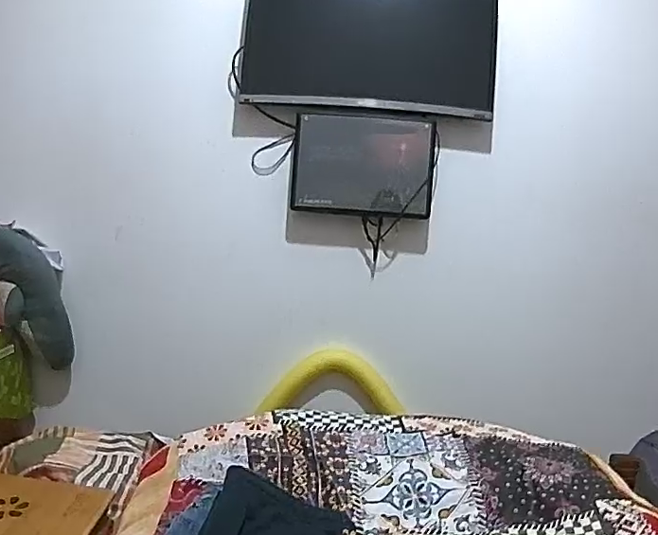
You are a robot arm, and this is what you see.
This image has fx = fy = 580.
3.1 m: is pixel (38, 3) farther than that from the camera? no
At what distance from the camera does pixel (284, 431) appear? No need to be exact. 1.0 m
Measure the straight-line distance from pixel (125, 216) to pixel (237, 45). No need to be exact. 0.6 m
